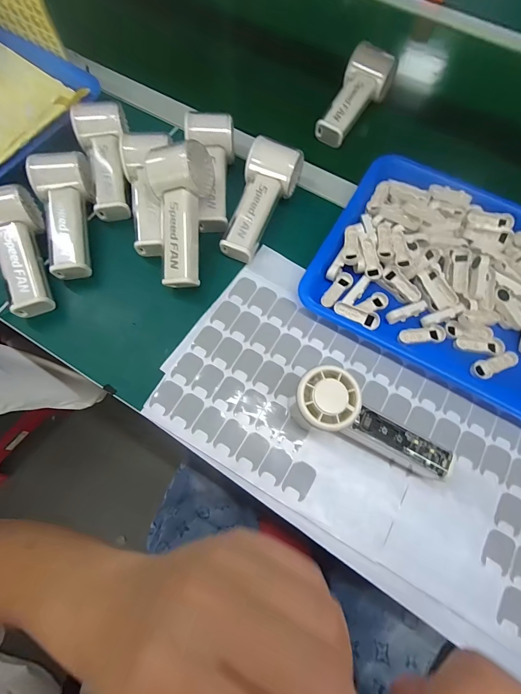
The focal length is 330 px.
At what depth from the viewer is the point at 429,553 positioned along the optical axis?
302mm

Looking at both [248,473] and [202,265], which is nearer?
[248,473]

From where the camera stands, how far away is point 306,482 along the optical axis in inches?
12.78

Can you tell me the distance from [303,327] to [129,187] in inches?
10.72

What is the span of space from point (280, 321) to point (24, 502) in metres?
1.130

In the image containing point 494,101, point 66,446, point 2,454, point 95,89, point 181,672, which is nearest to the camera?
point 181,672

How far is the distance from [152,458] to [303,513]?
3.178 ft

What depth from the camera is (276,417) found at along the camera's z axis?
344mm

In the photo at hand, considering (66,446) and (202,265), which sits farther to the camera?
(66,446)

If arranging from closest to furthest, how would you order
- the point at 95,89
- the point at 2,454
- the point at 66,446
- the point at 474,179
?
the point at 95,89, the point at 474,179, the point at 2,454, the point at 66,446

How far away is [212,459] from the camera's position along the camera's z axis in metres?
0.331

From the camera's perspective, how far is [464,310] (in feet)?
1.198

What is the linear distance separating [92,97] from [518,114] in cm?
68.5

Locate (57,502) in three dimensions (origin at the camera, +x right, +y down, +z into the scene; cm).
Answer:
(-65.1, 49.9, 107.7)

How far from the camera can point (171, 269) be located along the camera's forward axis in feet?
1.213

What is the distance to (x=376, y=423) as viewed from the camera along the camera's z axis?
0.996 feet

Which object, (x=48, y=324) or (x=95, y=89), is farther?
(x=95, y=89)

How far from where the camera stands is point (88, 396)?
0.773m

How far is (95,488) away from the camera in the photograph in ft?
3.679

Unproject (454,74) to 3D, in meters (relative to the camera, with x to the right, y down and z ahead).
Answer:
(0.345, -0.484, 0.595)

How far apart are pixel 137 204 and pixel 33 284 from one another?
0.148m

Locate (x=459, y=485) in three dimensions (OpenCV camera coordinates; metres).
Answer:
(0.193, 0.135, 0.322)

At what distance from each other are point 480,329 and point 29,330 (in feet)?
1.659
